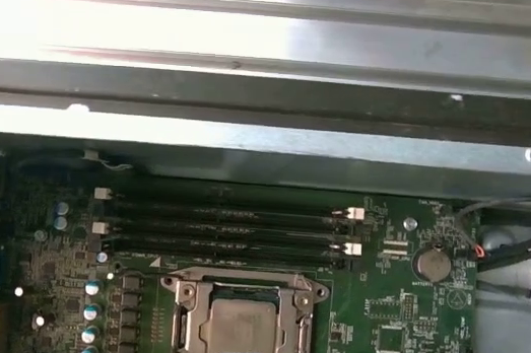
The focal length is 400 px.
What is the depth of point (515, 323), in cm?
26.0
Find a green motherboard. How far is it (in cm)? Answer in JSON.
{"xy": [148, 277], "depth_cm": 24.8}
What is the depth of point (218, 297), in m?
0.24
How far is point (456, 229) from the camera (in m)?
0.25
